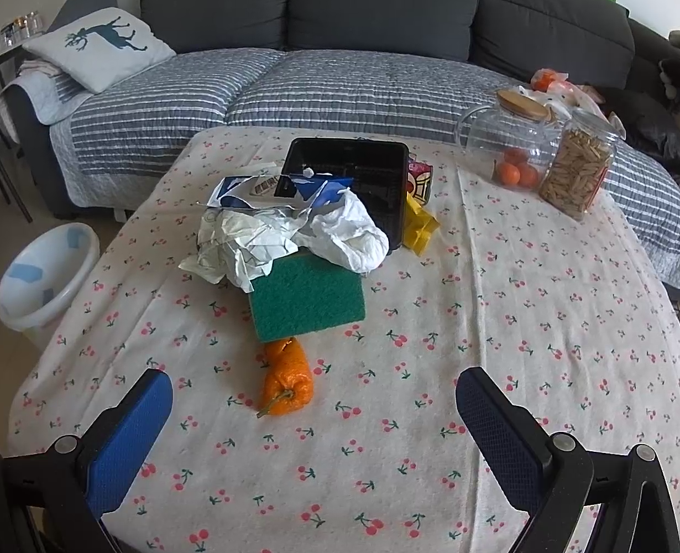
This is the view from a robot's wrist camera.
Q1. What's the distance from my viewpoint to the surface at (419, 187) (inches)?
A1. Its depth is about 14.8 in.

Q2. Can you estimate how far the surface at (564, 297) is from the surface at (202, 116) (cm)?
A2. 65.5 cm or so.

